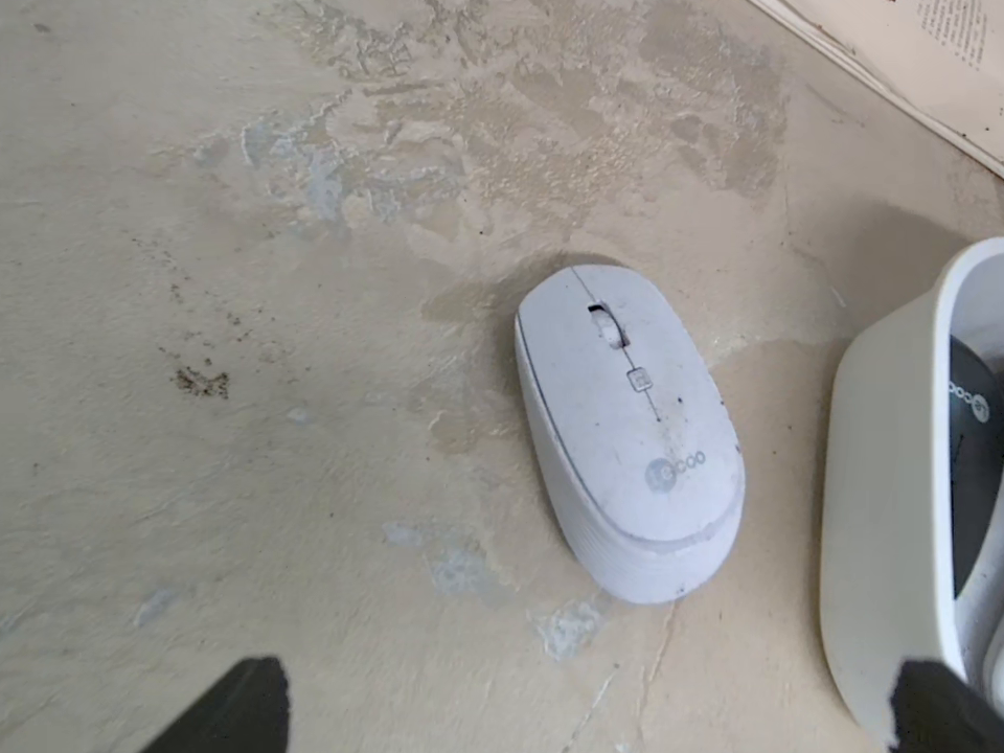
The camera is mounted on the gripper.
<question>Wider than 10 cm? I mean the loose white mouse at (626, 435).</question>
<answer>No.</answer>
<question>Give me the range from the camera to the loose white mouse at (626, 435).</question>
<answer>198 mm.</answer>
